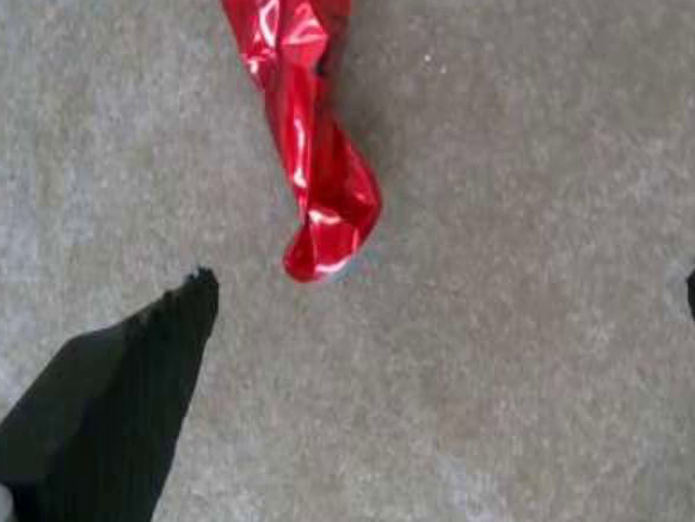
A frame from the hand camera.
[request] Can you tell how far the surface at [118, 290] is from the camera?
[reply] 36.6 centimetres
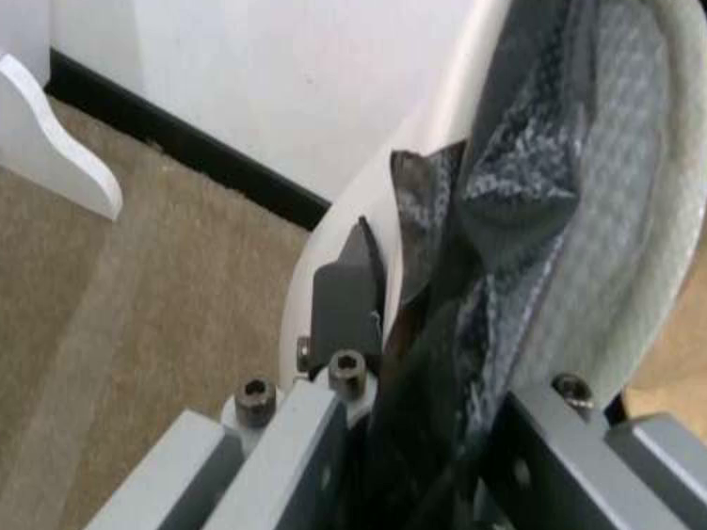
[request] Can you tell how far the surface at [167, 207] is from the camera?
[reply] 58.1 centimetres
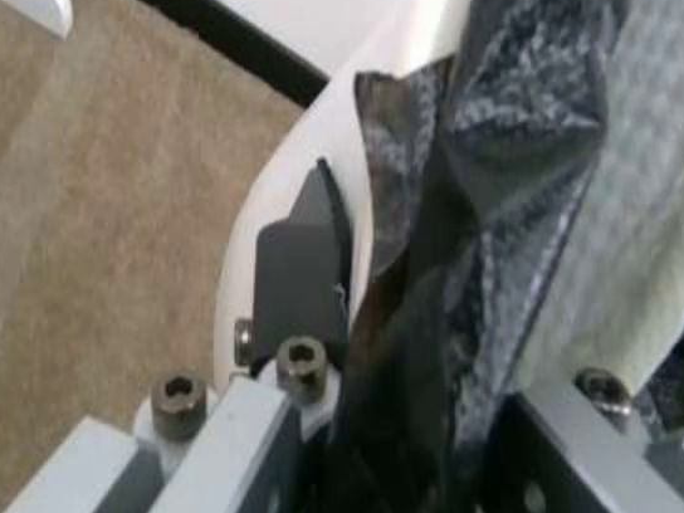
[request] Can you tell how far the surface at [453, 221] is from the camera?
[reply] 8.6 centimetres
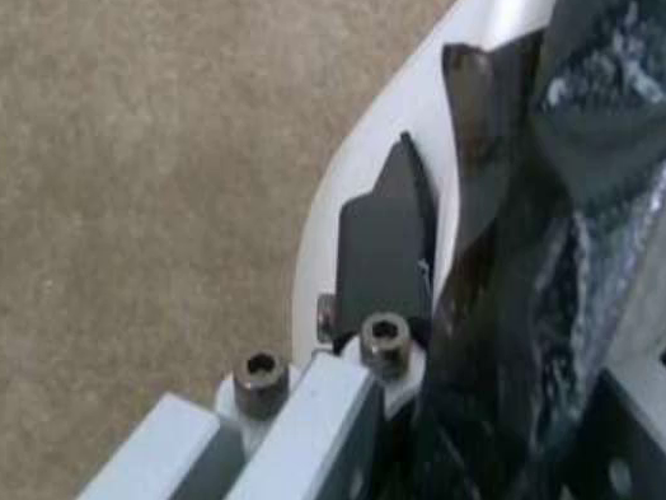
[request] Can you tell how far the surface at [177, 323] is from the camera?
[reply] 43.2 centimetres
